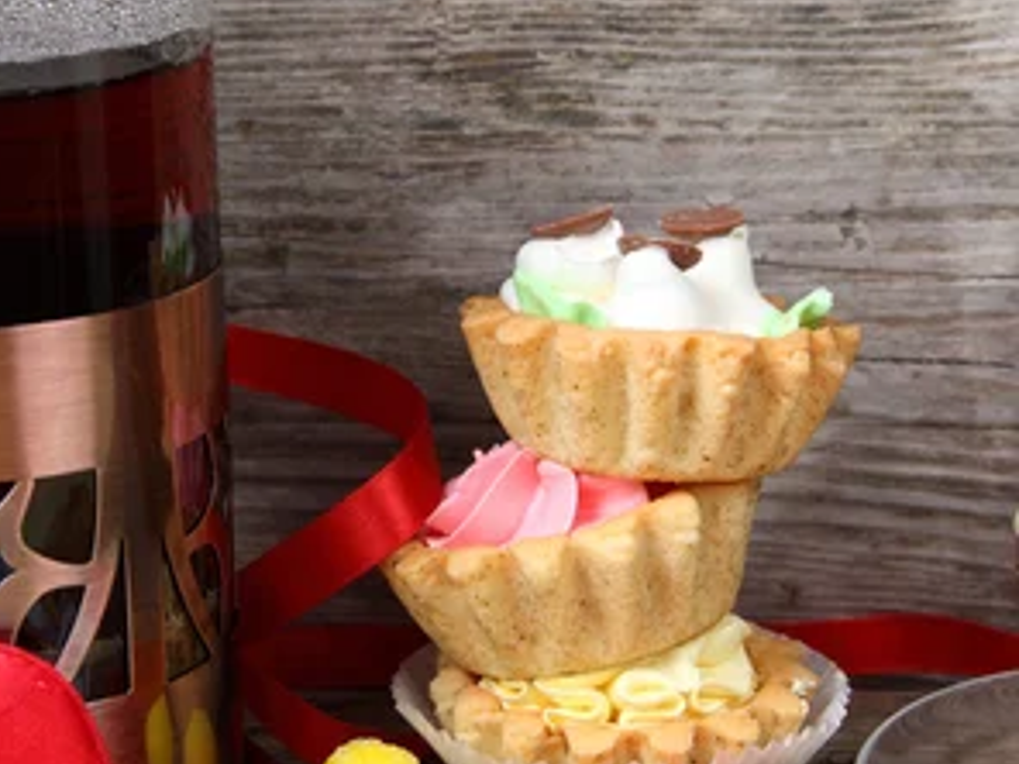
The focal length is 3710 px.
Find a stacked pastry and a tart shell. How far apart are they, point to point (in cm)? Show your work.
Stacked pastry: pixel (621, 538), depth ~ 60.0 cm
Tart shell: pixel (655, 394), depth ~ 59.8 cm
Difference in the image plane ~ 2.4 cm
Depth difference = 60.0 - 59.8 = 0.2 cm
Distance = sqrt(difference in the image plane**2 + depth difference**2) = sqrt(2.4**2 + 0.2**2) = 2.4 cm
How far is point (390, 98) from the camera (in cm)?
67.9
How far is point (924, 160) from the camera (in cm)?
67.9
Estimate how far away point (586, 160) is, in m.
0.680
